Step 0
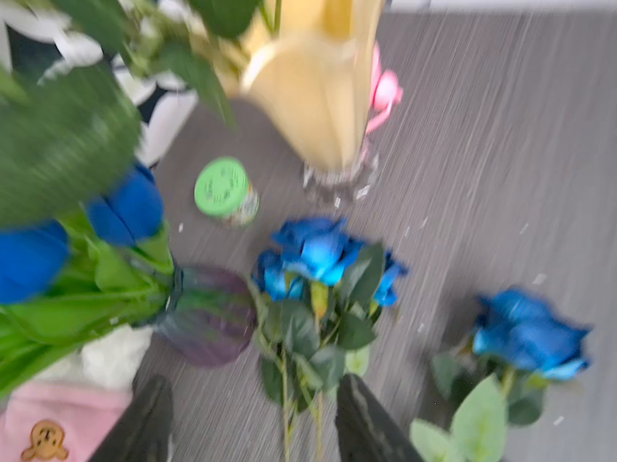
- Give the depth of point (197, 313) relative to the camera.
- It's roughly 28.6 centimeters from the lens.
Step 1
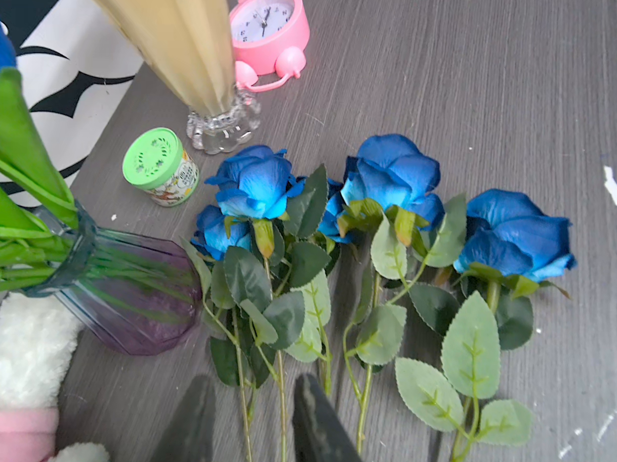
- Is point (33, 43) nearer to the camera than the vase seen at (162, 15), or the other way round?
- Should be the vase seen at (162, 15).
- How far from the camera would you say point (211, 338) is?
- Somewhere near 28.6 centimeters.
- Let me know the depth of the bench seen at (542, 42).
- The bench seen at (542, 42) sits about 35.2 centimeters away.
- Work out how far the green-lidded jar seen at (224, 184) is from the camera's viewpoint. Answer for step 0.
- 38.5 centimeters.
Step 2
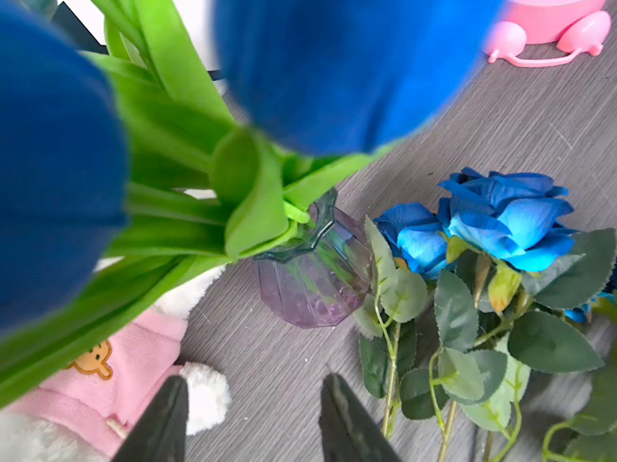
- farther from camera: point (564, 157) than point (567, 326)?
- Yes.
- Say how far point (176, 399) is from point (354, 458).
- Roughly 4.2 centimeters in a straight line.
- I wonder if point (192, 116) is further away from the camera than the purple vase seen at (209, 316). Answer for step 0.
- Yes.
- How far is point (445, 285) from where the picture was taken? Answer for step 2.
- About 23.0 centimeters from the camera.
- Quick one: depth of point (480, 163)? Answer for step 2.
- Somewhere near 32.9 centimeters.
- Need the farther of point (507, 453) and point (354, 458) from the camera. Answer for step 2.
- Point (507, 453), it's more distant.
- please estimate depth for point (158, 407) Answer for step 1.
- 28.0 centimeters or so.
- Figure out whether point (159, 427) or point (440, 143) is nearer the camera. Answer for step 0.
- Going with point (159, 427).
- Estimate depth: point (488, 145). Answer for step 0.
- The depth is 38.6 centimeters.
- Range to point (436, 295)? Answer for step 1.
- Estimated at 25.6 centimeters.
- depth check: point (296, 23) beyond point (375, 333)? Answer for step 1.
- Yes.
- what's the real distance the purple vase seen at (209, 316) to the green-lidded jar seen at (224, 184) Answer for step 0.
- That's roughly 15.0 centimeters.
